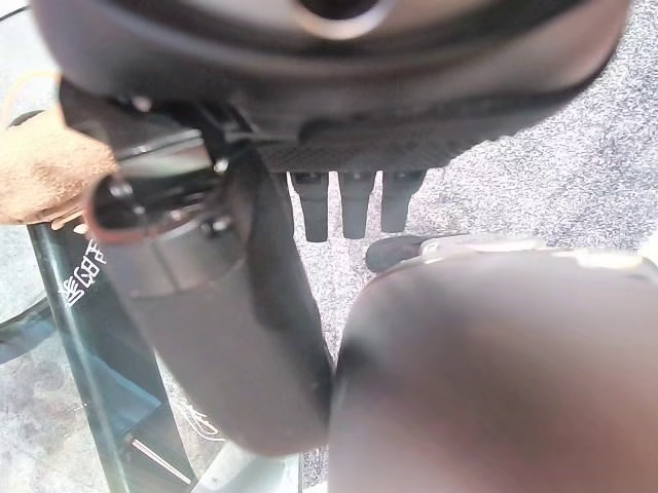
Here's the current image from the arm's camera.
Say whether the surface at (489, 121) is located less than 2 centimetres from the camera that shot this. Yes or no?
No.
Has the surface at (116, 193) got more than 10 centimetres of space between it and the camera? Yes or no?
No.
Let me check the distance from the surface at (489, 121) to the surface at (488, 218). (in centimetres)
55.1 centimetres.
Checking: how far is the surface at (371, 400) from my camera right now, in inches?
2.4 inches.
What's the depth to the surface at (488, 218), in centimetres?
54.4 centimetres.
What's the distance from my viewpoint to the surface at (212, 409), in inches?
3.2 inches.
